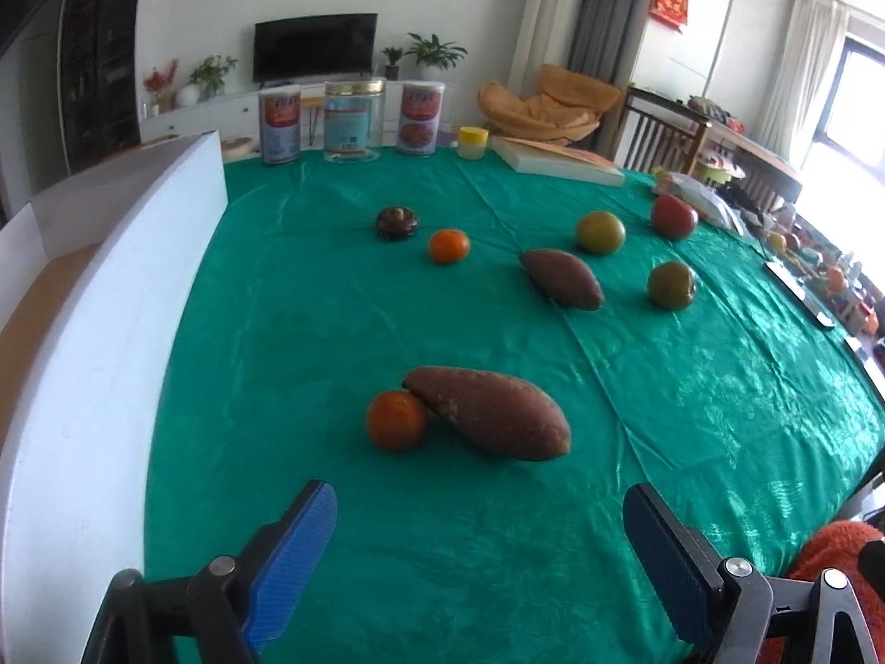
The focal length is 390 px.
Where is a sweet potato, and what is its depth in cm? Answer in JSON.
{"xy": [490, 412], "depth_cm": 19.1}
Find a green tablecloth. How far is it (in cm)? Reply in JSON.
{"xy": [381, 565], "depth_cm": 15.9}
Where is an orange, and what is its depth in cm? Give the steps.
Pixel: (396, 419)
Opposite edges: (364, 421), (429, 421)
Apparent size = 429 - 364 = 65 px
Actual size ≈ 3.2 cm
Depth = focal length · actual size / apparent size = 390 · 3.2 / 65 = 19.2 cm
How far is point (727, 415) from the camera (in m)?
0.262
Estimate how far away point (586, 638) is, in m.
0.148
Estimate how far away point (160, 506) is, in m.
0.148
